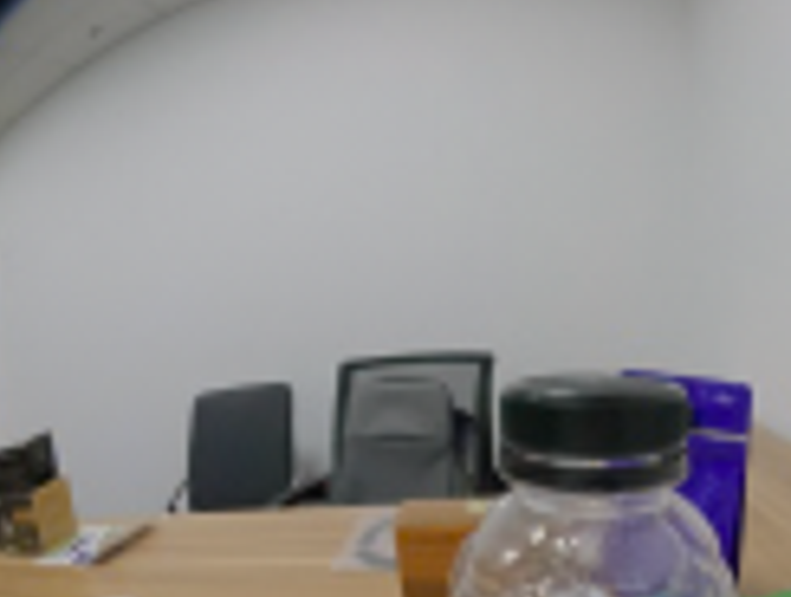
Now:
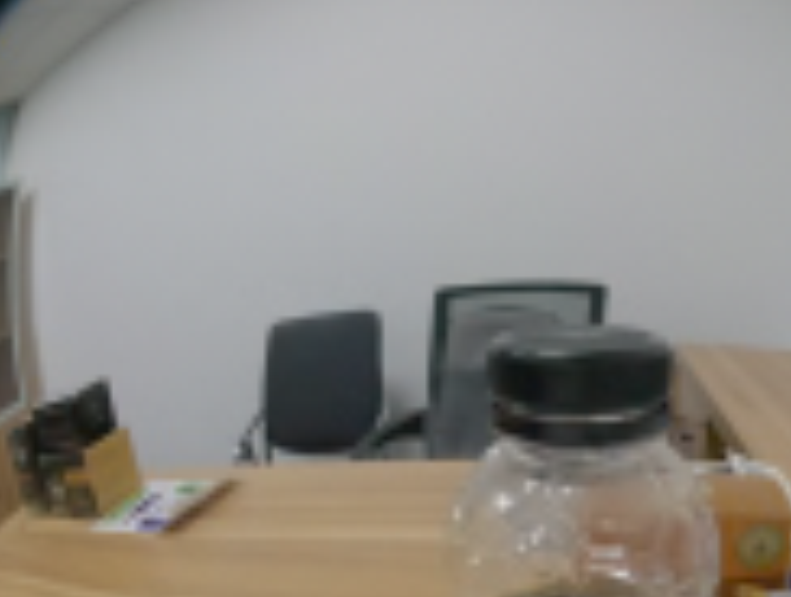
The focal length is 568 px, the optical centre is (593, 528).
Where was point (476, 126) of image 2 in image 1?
[381, 204]
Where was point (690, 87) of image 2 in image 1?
[578, 158]
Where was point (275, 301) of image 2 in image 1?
[199, 373]
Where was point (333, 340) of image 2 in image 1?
[250, 410]
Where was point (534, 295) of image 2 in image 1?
[428, 364]
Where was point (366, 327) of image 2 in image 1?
[280, 398]
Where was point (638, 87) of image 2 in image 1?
[530, 161]
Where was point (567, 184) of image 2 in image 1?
[462, 259]
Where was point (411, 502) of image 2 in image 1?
[289, 539]
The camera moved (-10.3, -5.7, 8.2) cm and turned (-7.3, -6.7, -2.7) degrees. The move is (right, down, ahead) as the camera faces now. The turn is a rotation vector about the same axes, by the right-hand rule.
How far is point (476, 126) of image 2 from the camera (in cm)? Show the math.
Same point in image 1: (381, 204)
Lens distortion: too large to triangulate
Depth by eye ≈ 129.2 cm
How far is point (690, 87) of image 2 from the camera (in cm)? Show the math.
Same point in image 1: (578, 158)
Lens distortion: too large to triangulate
Depth by eye ≈ 125.2 cm
